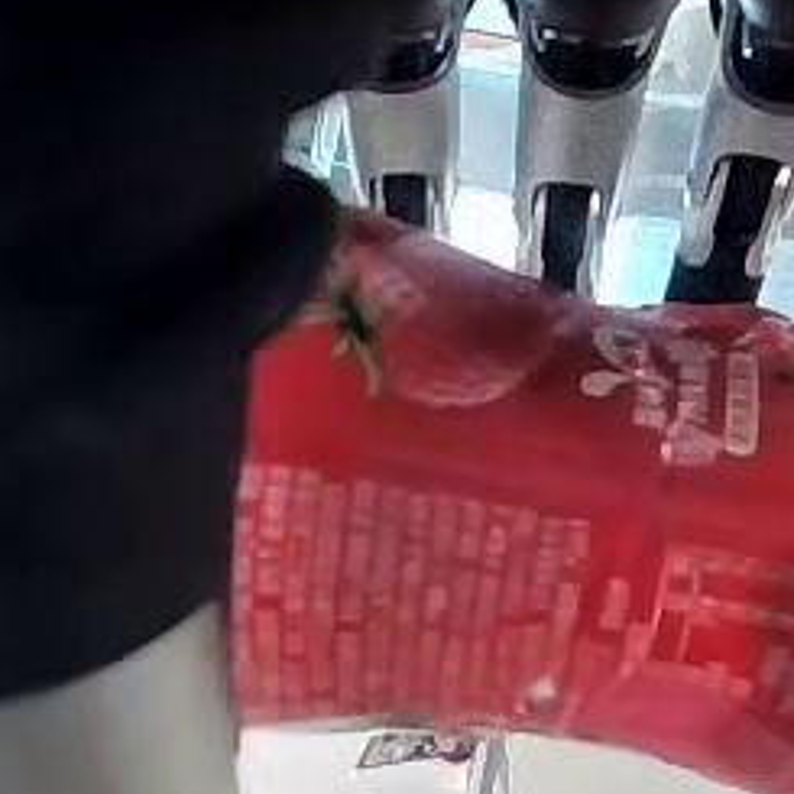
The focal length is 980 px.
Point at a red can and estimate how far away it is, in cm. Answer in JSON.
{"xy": [704, 539], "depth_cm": 12.9}
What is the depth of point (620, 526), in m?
0.127
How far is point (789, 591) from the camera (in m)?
0.130
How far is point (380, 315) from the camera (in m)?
0.125
